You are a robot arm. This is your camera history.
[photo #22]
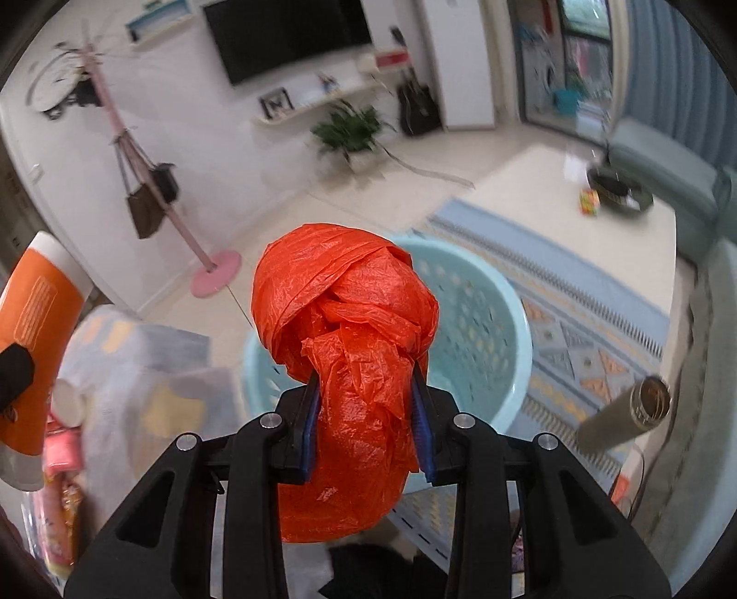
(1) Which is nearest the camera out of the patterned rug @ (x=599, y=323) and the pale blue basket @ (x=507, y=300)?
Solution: the pale blue basket
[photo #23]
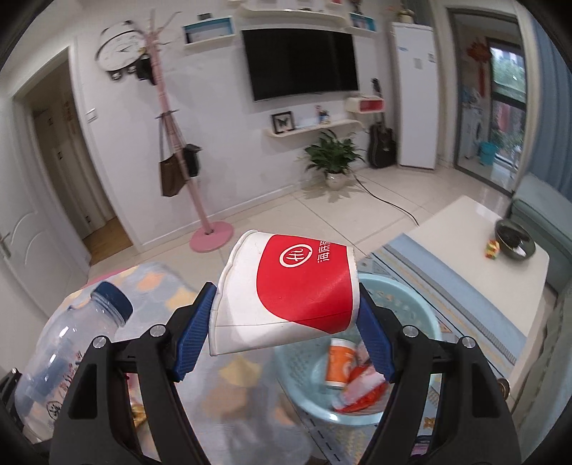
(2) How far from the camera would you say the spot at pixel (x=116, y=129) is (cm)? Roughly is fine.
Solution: 109 cm
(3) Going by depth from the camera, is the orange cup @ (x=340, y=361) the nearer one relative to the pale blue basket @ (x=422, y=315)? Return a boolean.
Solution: false
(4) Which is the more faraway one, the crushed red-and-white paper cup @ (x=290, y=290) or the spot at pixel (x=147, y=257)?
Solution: the spot at pixel (x=147, y=257)
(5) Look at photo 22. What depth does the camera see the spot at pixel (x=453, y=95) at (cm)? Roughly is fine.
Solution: 177 cm
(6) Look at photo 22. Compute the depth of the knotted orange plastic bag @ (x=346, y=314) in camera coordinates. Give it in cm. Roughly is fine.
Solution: 10 cm
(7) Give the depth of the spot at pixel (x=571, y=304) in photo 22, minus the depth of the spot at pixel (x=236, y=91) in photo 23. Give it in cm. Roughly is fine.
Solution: -90 cm
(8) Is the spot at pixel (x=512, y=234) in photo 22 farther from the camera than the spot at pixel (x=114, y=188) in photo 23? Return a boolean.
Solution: false
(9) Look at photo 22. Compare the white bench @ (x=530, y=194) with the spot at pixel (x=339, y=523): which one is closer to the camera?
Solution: the spot at pixel (x=339, y=523)
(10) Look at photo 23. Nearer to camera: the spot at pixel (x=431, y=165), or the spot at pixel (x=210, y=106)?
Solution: the spot at pixel (x=210, y=106)
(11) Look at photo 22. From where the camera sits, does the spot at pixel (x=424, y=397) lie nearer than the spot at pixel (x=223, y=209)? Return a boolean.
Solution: true
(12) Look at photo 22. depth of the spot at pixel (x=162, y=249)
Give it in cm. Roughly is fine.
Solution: 135 cm
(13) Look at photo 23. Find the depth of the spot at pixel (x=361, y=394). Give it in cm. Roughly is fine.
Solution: 34 cm
